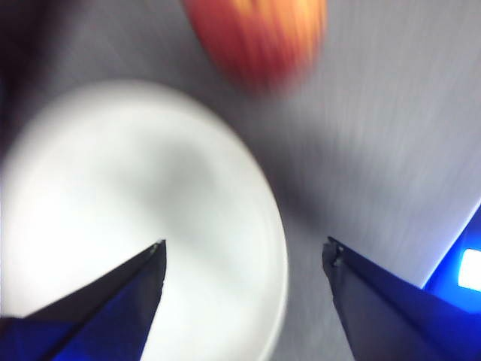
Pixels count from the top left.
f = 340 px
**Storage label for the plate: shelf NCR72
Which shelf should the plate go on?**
shelf NCR72

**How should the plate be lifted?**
Grip it firmly by the rim and keep it level.

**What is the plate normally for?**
serving food

**How far across, left or right, is the plate located at (136, 218) from the jaws?**
7.3 centimeters to the left.

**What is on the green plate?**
The plate is white, not green.

